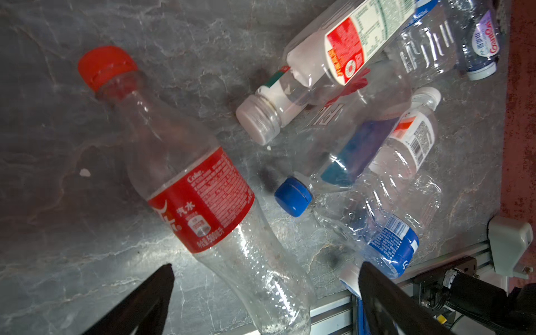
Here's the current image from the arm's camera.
Q1. What move in the gripper's own frame would carry the fingertips to the red-and-white-labelled bottle at pixel column 185, row 176?
A1. Go 4.7cm to the left, 3.2cm up and 3.8cm forward.

